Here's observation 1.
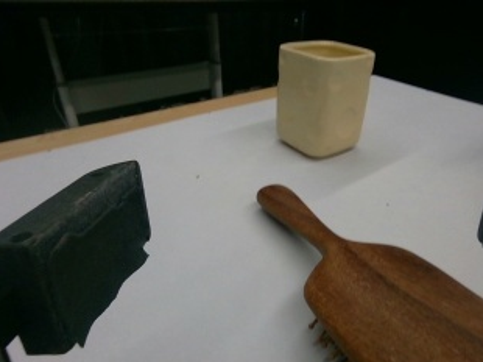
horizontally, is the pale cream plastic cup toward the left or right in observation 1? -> Right
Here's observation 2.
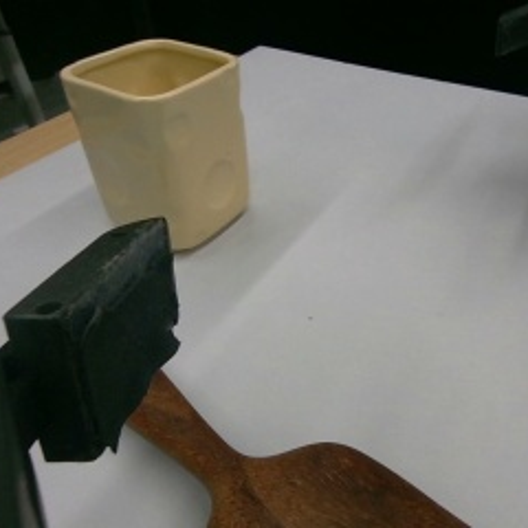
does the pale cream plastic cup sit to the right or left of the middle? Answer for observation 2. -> Left
